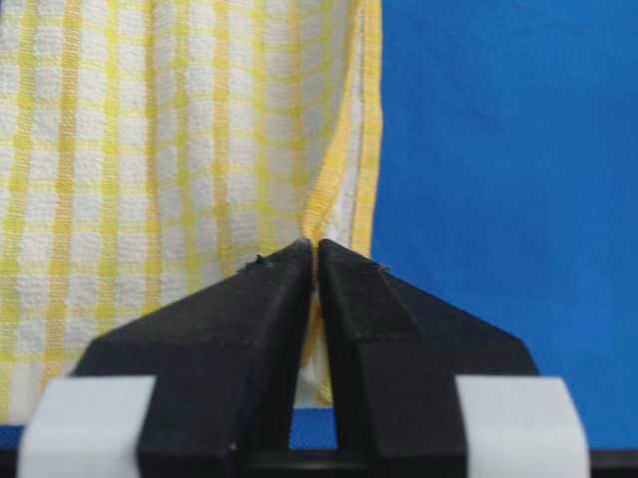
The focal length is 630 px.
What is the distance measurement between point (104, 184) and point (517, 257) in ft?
0.510

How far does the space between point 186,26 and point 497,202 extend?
5.28 inches

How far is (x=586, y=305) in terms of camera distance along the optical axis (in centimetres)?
25.2

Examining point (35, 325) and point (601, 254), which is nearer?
point (35, 325)

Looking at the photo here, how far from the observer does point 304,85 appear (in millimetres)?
226

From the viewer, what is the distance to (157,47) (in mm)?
218

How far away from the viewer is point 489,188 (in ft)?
0.817

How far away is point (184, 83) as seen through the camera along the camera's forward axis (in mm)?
213

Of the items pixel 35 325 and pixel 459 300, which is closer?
pixel 35 325

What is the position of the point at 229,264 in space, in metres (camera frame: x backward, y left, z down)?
(-0.204, 0.025, 0.009)

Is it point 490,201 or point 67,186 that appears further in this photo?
point 490,201

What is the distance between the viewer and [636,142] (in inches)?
10.80

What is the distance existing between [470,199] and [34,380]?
0.165m

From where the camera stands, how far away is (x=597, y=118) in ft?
0.890

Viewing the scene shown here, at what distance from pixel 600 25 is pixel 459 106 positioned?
0.088 m

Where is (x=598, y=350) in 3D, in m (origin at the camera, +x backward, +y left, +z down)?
(-0.249, -0.115, 0.046)

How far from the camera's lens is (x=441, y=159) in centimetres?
24.5

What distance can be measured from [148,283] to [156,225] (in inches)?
0.76

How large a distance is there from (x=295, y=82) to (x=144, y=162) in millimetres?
61

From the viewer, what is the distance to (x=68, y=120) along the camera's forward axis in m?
0.205

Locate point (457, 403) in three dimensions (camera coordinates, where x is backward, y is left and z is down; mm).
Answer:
(-68, -16, 18)
